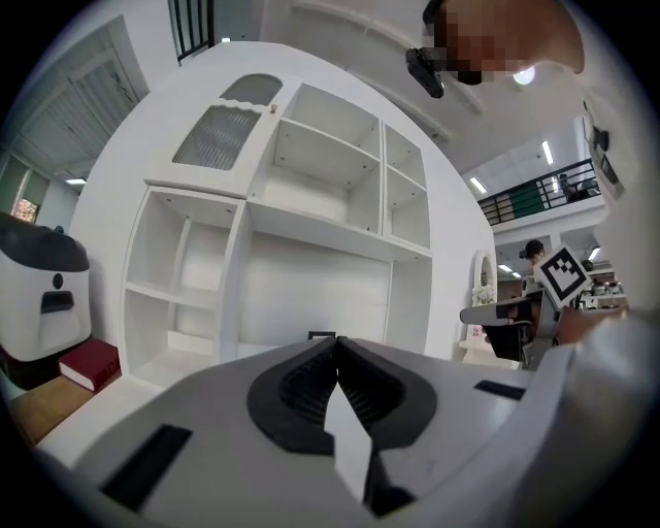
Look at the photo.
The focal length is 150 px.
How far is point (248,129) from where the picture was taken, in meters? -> It's 0.336 meters away.
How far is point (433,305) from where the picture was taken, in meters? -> It's 0.893 meters away.
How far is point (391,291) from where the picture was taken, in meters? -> It's 0.778 meters away.
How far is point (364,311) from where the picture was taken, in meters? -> It's 0.739 meters away.
